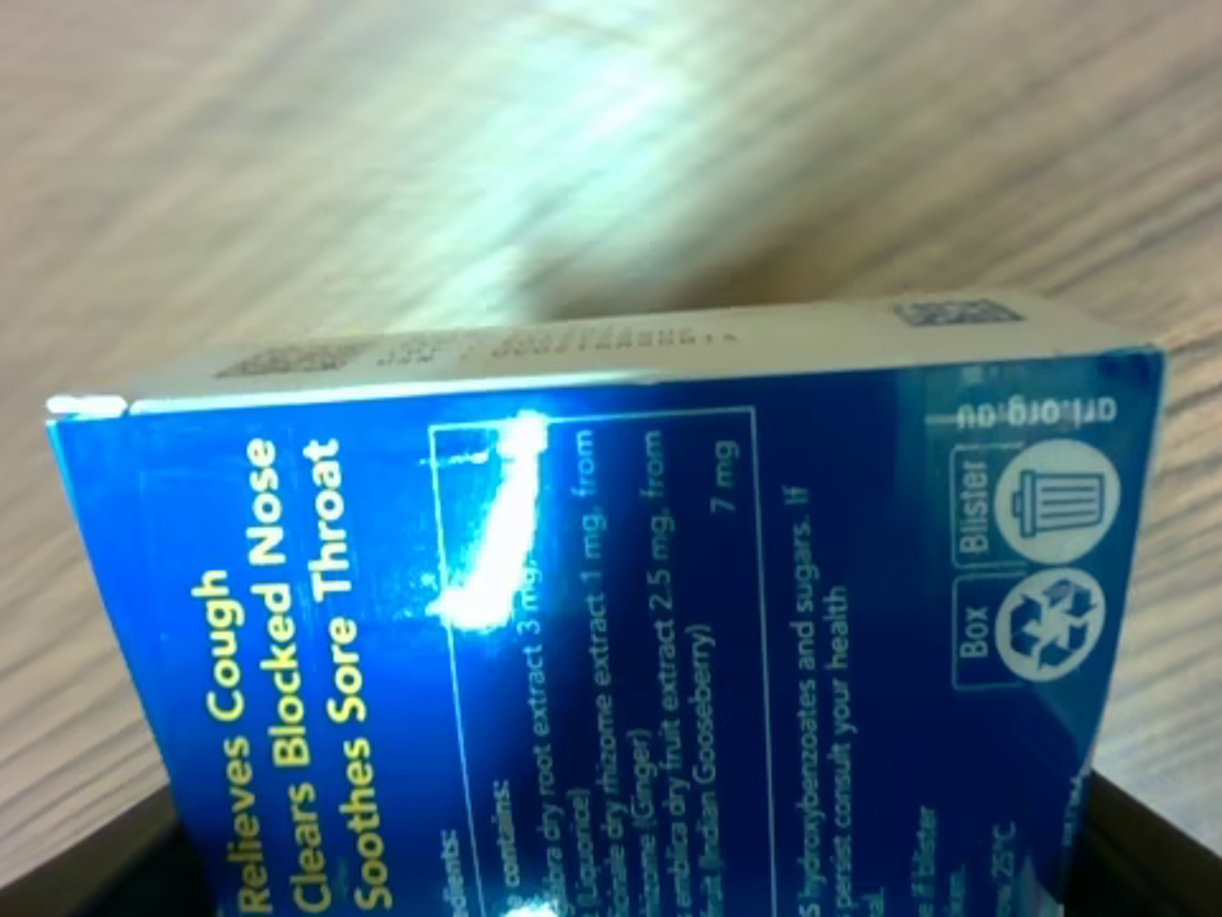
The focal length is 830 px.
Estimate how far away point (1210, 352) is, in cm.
15.0
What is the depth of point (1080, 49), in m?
0.14
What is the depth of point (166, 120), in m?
0.15
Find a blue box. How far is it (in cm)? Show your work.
Location: (617, 607)
Edges: (108, 604), (1123, 604)
Size in pixels = 1123 - 108 = 1015 px
True size ≈ 7.6 cm
Depth = focal length × true size / size in pixels = 830 × 7.6 / 1015 = 6.2 cm
